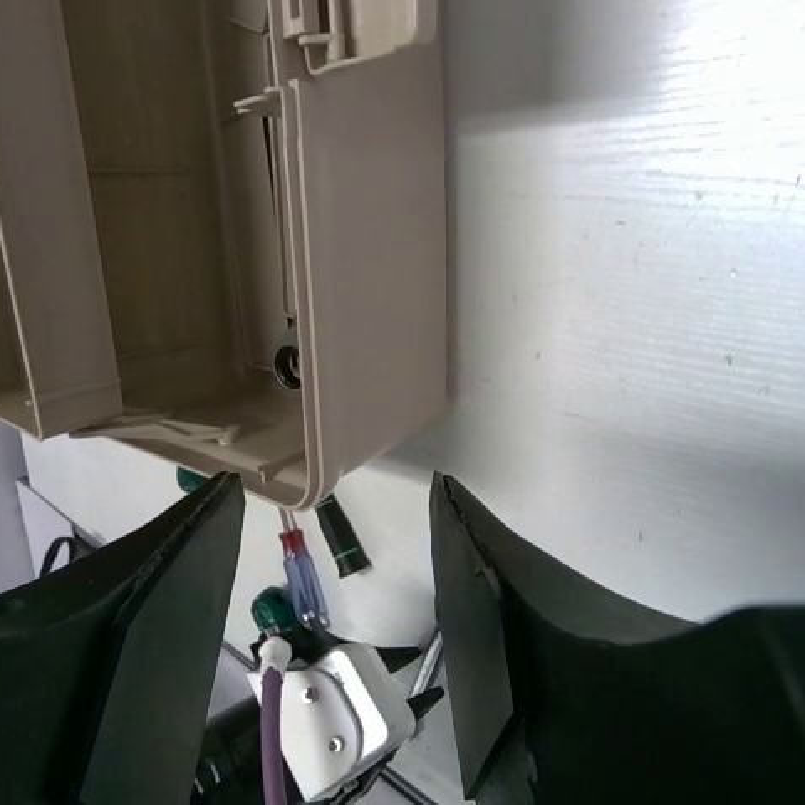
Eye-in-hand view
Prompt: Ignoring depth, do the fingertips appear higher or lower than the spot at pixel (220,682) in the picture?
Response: Higher.

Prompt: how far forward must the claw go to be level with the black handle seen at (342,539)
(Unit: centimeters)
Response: 12.3

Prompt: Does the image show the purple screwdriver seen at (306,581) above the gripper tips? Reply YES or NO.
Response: NO.

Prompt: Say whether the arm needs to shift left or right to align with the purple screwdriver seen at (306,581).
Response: left

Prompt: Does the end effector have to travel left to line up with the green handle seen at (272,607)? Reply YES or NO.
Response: YES.

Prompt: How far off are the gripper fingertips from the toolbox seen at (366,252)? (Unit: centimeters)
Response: 14.3

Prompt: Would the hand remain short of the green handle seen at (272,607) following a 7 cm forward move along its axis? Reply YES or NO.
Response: YES.

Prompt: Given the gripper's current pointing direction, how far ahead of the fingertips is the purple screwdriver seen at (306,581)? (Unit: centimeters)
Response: 12.1

